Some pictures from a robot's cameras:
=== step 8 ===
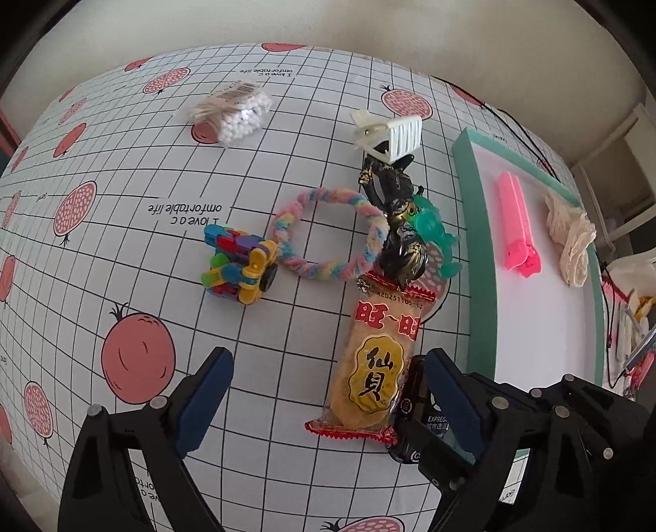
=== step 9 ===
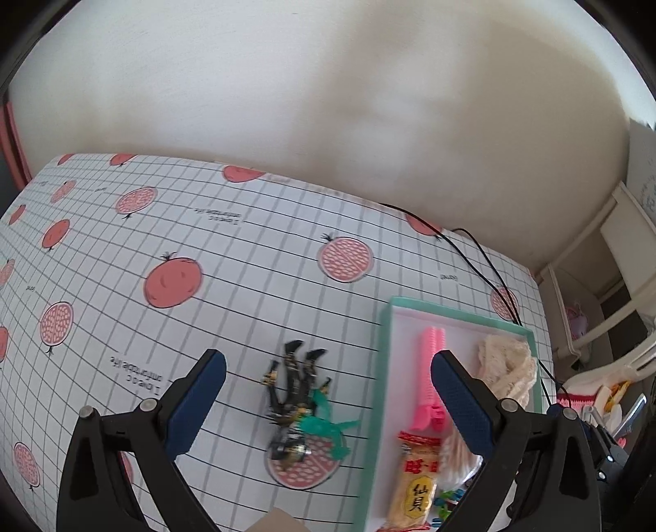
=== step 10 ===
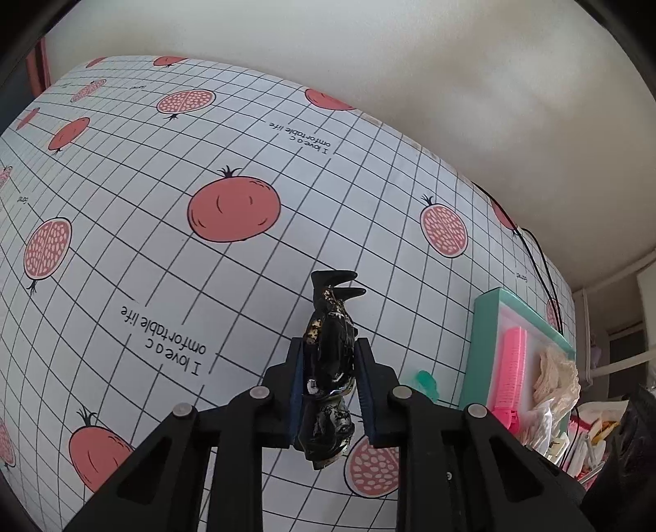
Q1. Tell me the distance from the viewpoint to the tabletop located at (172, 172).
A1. 170 mm.

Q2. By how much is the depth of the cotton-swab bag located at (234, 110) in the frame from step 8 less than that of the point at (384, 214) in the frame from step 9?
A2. 196 mm.

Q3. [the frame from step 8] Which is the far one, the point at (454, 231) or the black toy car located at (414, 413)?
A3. The point at (454, 231).

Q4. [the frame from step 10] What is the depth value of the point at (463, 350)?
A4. 190 mm.

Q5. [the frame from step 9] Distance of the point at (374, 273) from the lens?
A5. 292 mm.

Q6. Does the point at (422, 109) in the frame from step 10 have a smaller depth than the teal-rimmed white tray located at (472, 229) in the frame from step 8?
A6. No.

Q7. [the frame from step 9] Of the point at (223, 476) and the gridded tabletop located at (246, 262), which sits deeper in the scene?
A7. The gridded tabletop located at (246, 262).

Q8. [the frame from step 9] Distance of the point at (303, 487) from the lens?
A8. 158 mm.

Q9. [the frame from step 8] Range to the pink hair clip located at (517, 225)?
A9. 169 mm.

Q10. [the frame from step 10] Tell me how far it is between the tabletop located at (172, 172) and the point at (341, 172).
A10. 151 mm.

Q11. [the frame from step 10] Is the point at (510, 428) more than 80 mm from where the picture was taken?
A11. Yes.

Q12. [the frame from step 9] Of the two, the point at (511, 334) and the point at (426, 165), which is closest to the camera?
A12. The point at (511, 334).

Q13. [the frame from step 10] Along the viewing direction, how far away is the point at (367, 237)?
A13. 198 mm.

